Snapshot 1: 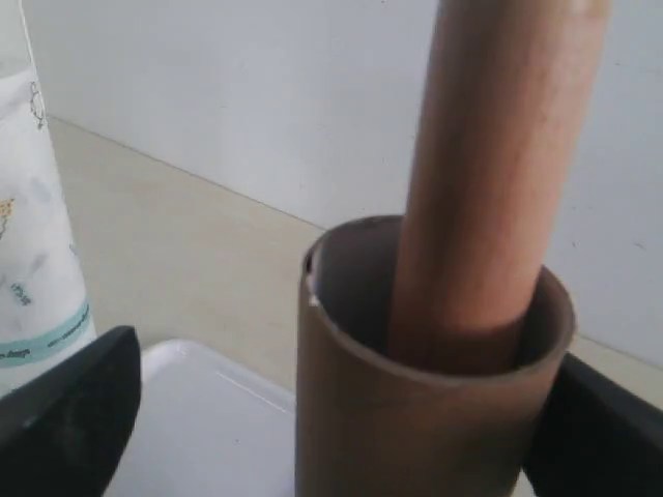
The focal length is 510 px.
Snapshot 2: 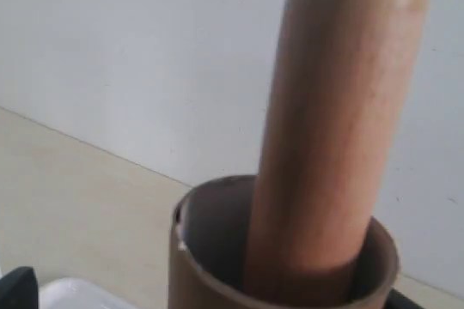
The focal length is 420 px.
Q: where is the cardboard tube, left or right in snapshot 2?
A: right
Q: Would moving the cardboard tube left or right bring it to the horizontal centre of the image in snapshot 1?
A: left
